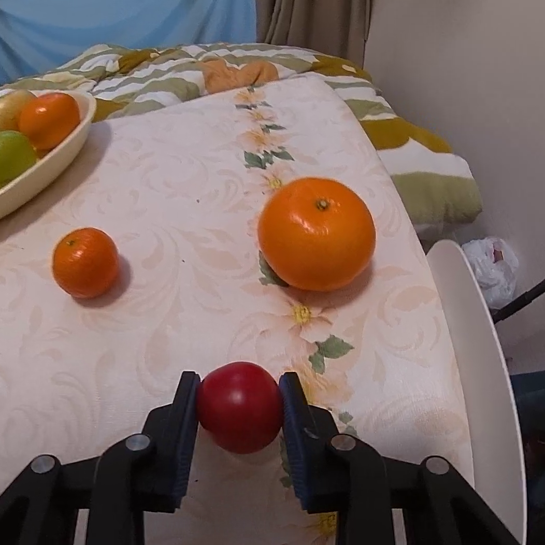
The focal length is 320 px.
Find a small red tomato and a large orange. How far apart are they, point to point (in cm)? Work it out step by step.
Small red tomato: pixel (240, 407), depth ~ 9.7 cm
Large orange: pixel (316, 235), depth ~ 13.1 cm
Difference in the image plane ~ 7.0 cm
Depth difference = 13.1 - 9.7 = 3.4 cm
Distance = sqrt(difference in the image plane**2 + depth difference**2) = sqrt(7.0**2 + 3.4**2) = 7.8 cm
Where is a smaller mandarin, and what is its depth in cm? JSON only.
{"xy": [85, 262], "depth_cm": 14.1}
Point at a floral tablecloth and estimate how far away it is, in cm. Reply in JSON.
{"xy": [185, 239], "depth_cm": 18.0}
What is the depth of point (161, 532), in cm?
10.5
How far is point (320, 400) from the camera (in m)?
0.134
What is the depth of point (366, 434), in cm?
12.3
